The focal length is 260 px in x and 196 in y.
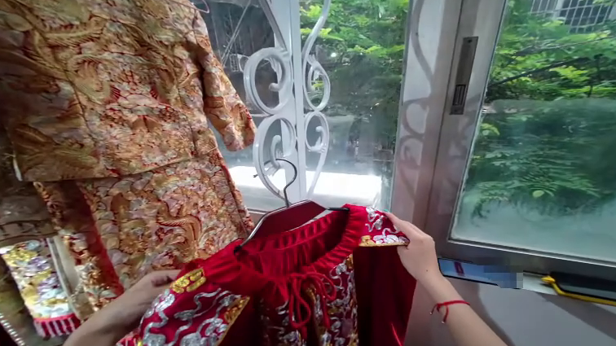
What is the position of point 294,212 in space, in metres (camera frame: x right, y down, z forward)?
(-0.019, 0.072, 0.359)

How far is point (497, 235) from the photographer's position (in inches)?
25.53

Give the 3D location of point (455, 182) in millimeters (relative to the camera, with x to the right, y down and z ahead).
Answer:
(347, 31, 612)

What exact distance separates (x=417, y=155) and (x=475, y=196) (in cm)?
183.0

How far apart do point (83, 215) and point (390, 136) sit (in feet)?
2.089

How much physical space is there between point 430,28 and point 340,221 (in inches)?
19.77

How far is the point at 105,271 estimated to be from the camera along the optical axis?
468 millimetres

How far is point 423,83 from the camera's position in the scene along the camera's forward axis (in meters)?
0.535

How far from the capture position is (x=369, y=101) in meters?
2.930

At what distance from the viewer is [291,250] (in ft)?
1.306

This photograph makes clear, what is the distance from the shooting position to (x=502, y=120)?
8.006ft

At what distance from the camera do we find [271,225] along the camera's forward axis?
34.2 cm

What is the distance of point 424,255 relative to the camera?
41.9cm

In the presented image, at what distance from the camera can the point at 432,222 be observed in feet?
2.201

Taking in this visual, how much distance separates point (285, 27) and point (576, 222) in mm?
776

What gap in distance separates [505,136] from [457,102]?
7.628 ft

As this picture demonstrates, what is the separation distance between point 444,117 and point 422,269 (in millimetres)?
399

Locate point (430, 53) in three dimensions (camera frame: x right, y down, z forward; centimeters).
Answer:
(24.0, -31.3, 50.5)
